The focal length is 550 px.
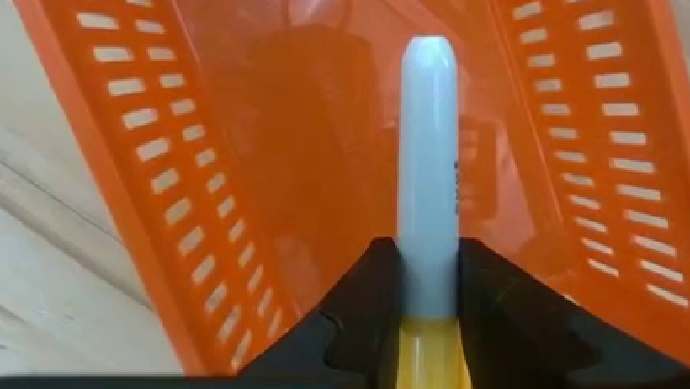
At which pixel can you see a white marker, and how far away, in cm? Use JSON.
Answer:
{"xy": [426, 133], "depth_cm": 9.8}

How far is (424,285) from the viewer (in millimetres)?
98

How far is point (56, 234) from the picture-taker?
0.516 feet

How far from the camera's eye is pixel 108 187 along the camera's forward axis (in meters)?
0.102

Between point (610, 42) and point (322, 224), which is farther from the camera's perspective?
point (322, 224)

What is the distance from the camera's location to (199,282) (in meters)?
0.119

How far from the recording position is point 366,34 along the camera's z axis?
5.92 inches

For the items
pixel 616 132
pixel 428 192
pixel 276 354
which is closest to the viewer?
pixel 276 354

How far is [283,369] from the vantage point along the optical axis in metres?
0.061

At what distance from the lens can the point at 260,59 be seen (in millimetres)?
150

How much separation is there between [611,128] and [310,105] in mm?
79

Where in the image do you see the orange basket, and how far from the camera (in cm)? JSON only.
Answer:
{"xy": [337, 76], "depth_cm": 15.2}

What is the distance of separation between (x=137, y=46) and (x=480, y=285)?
0.091 m

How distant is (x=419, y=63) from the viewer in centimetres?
9.7

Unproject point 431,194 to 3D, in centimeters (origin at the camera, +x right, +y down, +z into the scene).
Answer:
(1.6, 0.0, 9.8)

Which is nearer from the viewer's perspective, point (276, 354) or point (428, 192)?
point (276, 354)

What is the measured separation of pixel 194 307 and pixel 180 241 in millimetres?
14

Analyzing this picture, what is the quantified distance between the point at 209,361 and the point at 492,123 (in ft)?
0.325

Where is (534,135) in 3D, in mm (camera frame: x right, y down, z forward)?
(57, -18, 159)
